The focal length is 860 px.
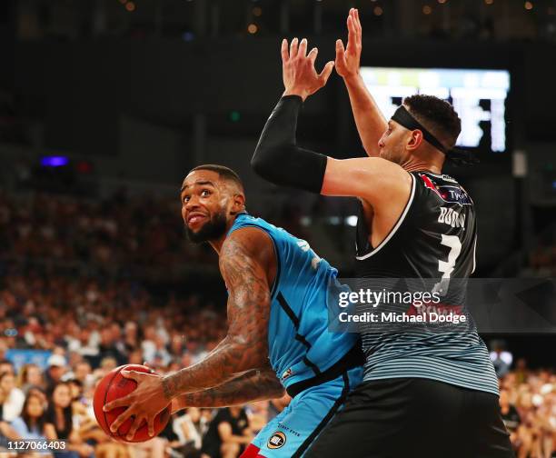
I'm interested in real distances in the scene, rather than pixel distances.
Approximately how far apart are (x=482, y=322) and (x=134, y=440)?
1.79 meters

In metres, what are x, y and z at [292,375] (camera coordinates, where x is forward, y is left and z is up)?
(3.27, -0.05, -0.56)

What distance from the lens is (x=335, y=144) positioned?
17.4 meters

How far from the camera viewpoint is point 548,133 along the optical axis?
20.1 metres

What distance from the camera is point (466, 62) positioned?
1552cm

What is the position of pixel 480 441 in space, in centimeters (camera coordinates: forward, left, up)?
(274, -65, -68)

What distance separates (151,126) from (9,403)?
44.3 ft

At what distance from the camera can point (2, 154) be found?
18.1m

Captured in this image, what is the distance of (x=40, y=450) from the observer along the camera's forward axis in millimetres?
7117

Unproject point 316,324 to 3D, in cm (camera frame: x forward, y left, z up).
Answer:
(324, -15, -36)

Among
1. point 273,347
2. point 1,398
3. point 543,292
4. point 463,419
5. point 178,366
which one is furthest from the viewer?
point 178,366

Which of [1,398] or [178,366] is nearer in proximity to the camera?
[1,398]

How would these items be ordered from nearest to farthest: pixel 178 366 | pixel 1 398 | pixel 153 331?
pixel 1 398, pixel 178 366, pixel 153 331

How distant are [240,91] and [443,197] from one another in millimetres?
15616

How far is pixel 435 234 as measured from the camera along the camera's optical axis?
9.43 feet

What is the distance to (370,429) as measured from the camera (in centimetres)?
270

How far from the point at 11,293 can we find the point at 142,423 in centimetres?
1073

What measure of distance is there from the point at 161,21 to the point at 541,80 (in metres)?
8.65

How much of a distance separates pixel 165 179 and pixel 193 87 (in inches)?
112

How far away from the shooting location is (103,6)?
789 inches

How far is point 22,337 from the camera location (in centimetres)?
1093

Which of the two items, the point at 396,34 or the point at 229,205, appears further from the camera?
the point at 396,34
